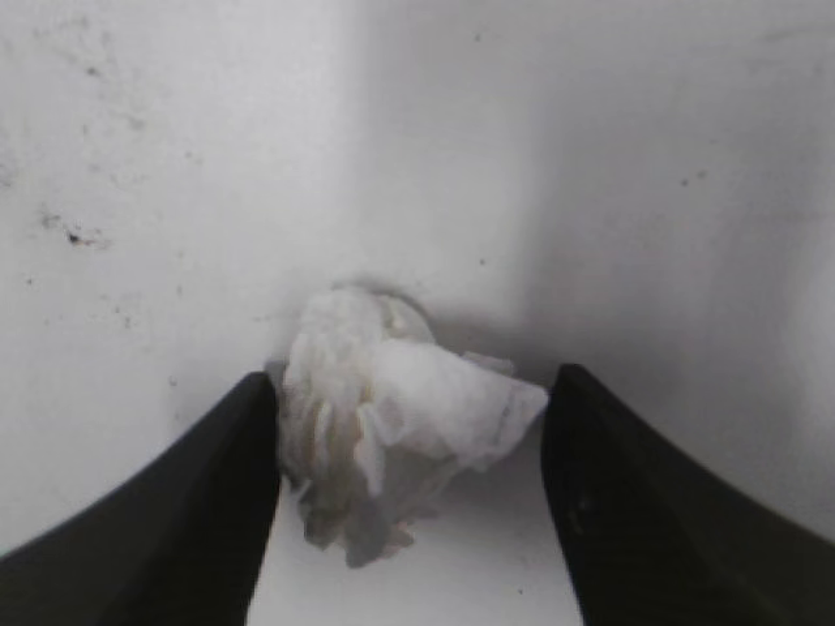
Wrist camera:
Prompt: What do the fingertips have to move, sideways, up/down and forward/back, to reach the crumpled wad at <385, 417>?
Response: left by 0.005 meters, up by 0.009 meters and back by 0.011 meters

